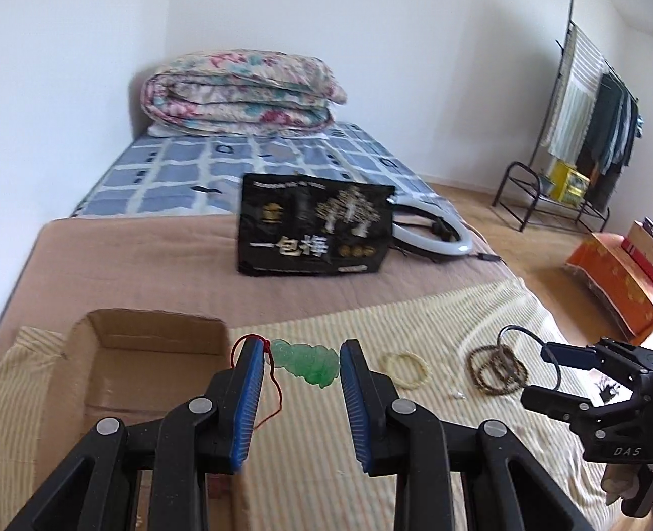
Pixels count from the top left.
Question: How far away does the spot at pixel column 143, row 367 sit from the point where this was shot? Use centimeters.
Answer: 28.5 centimeters

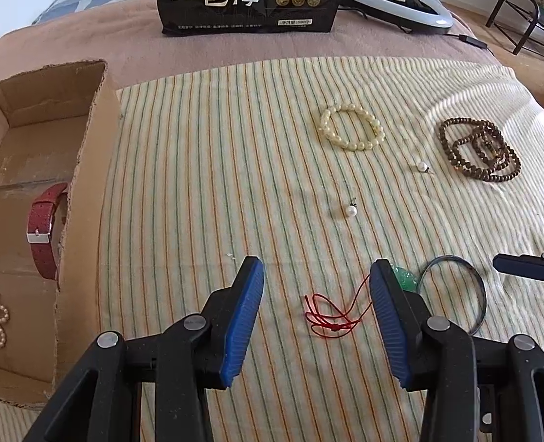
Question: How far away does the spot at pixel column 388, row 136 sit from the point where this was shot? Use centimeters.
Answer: 26.3 centimeters

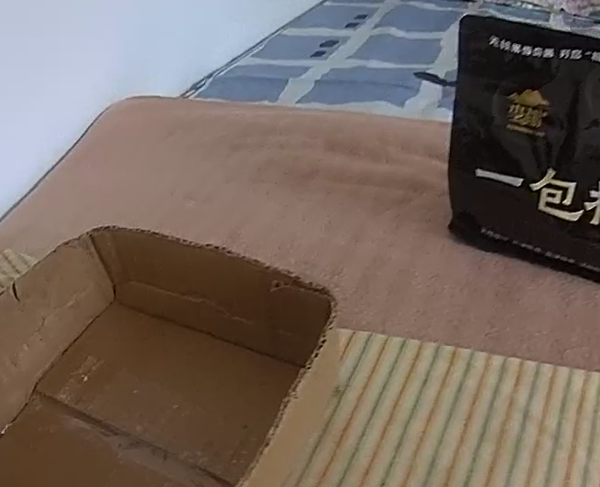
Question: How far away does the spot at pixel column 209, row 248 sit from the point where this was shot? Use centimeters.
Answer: 28.7 centimeters

